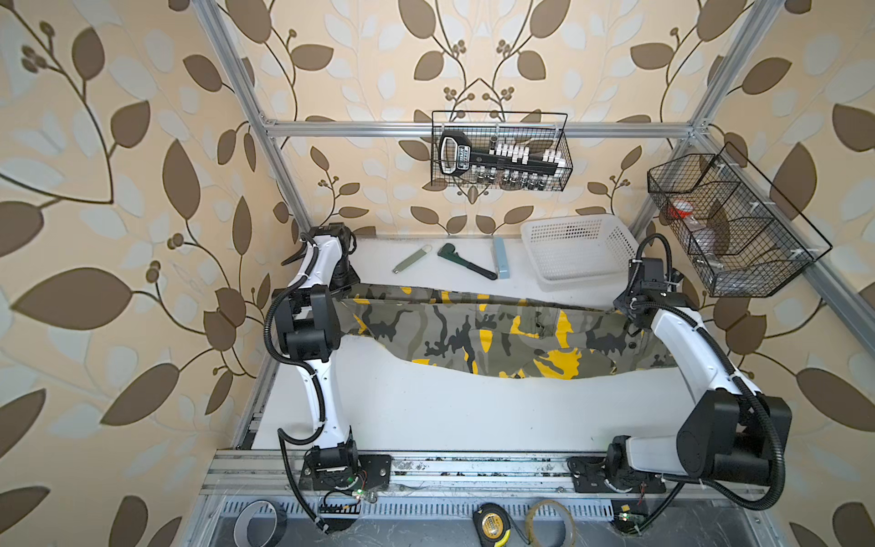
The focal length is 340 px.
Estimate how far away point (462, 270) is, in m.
1.135
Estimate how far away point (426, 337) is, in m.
0.953
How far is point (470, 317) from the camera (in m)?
0.930
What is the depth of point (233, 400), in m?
0.847
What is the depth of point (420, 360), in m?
0.922
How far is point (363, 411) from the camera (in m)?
0.913
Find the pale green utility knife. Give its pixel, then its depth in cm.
(411, 259), 116.4 cm
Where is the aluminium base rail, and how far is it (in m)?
(224, 475), 0.765 m
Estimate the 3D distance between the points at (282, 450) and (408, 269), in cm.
61.5
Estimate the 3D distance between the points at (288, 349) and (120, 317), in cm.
27.4
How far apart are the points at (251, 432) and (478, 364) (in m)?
0.594
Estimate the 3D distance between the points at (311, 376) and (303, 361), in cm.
3.2
